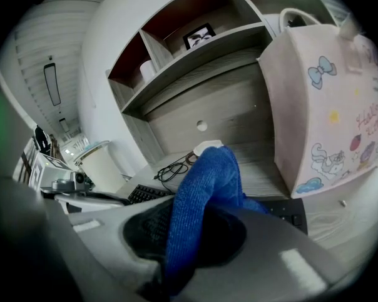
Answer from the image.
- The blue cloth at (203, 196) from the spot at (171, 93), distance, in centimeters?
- 42.3 centimeters
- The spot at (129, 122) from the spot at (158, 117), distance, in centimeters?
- 15.6 centimeters
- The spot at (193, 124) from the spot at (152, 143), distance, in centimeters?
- 28.0 centimeters
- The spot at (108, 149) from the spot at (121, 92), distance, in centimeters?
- 140.6 centimeters
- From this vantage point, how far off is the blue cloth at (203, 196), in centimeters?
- 7.4 centimeters
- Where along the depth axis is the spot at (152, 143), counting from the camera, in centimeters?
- 55.0 centimeters
